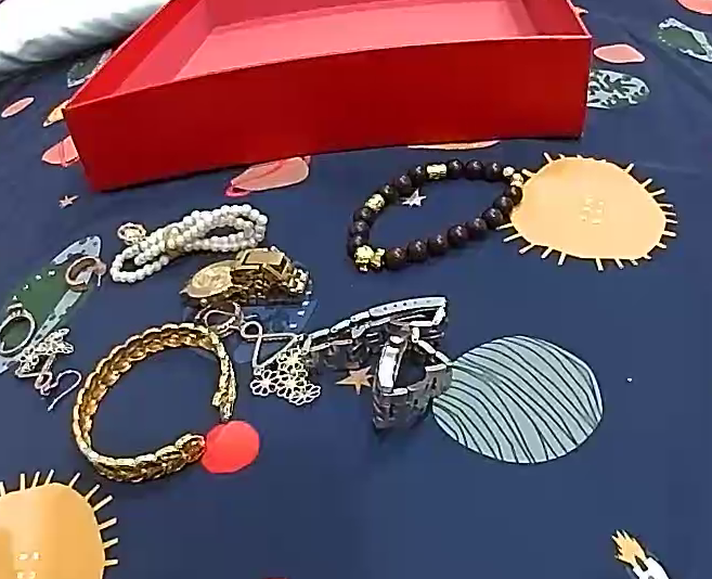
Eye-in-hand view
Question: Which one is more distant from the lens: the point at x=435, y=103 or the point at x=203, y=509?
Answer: the point at x=435, y=103

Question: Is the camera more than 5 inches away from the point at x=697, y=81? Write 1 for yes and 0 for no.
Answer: 1

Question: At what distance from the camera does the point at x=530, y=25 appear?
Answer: 16.1 inches

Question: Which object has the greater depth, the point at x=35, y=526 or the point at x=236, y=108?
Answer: the point at x=236, y=108

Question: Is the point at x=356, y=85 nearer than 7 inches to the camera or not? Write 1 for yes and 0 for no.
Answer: 0

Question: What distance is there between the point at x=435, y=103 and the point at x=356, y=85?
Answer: 1.4 inches

